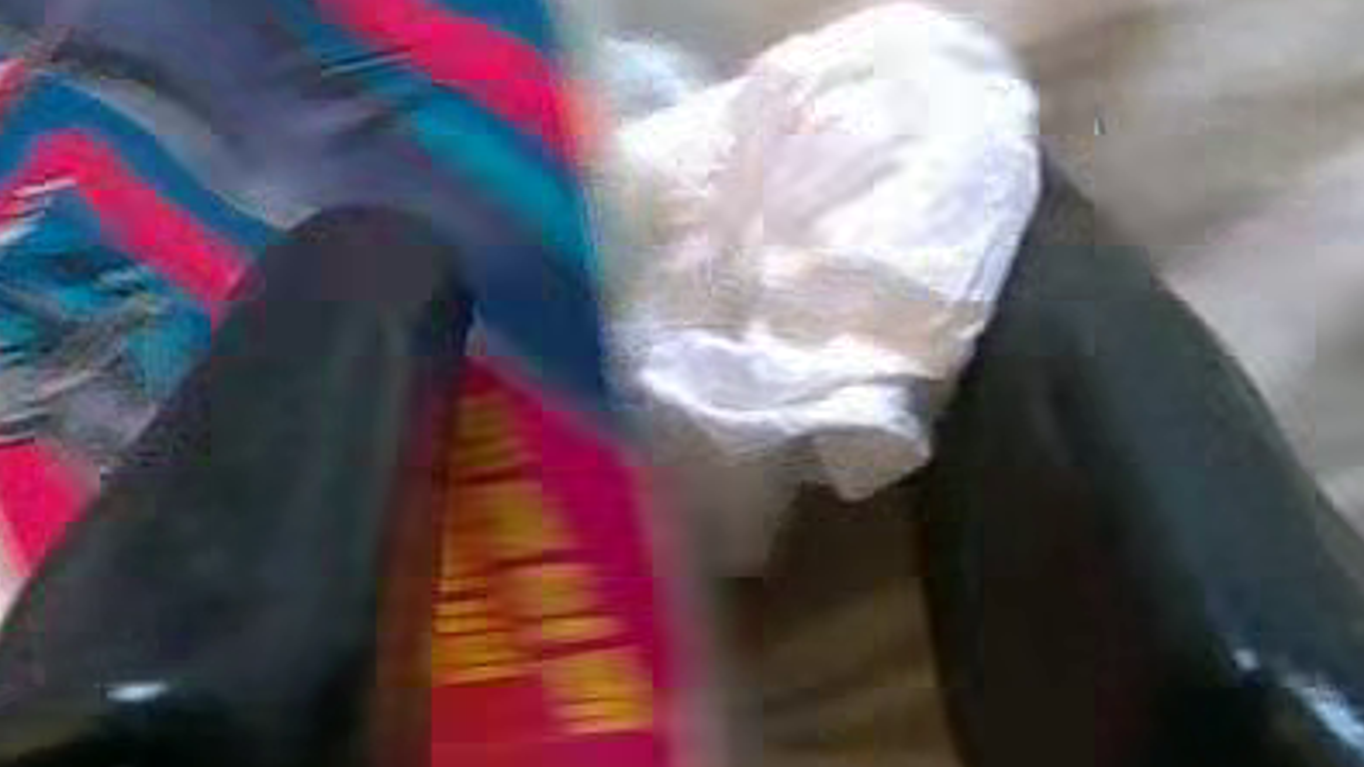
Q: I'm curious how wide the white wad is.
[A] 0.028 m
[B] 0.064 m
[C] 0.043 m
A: A
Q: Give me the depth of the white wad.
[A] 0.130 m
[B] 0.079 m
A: B
